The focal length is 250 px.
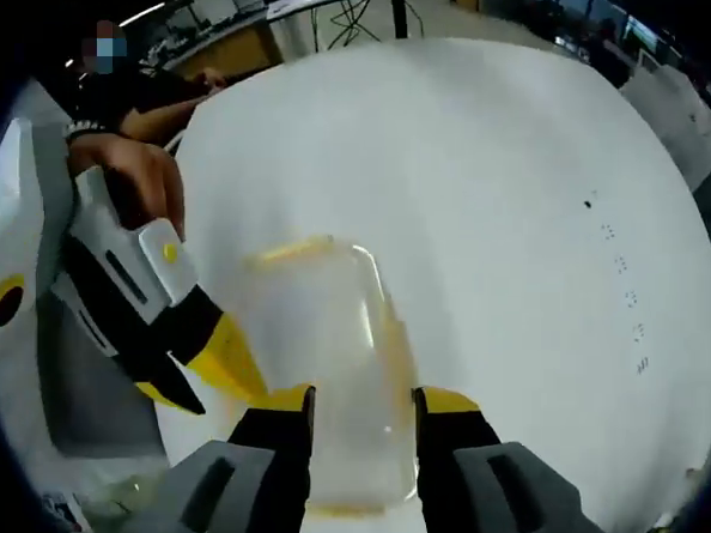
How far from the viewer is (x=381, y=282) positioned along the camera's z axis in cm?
21.6

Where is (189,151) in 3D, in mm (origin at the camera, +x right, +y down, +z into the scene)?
(-303, -214, 357)

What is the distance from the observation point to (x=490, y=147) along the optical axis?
250 millimetres

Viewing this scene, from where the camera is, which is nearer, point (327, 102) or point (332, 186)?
point (332, 186)

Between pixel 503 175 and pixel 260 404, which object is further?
pixel 503 175

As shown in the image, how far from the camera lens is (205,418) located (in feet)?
0.66

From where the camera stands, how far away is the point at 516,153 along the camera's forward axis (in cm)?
24.2

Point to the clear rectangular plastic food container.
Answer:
(326, 346)

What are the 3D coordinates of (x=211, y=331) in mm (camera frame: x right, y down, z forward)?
(-60, 26, 90)

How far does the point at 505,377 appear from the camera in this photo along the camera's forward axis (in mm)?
172

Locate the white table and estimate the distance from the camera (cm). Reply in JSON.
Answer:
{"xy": [505, 200], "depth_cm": 22.4}

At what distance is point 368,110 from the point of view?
0.30 meters

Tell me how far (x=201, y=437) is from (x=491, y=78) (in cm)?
67.2

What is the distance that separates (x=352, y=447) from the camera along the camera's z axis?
0.18 m

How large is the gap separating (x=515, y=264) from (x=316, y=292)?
0.19 m

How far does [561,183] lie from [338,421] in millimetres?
355

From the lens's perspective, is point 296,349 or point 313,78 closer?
point 296,349

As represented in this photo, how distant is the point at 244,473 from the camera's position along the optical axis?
0.139 ft

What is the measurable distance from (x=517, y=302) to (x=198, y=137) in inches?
21.82
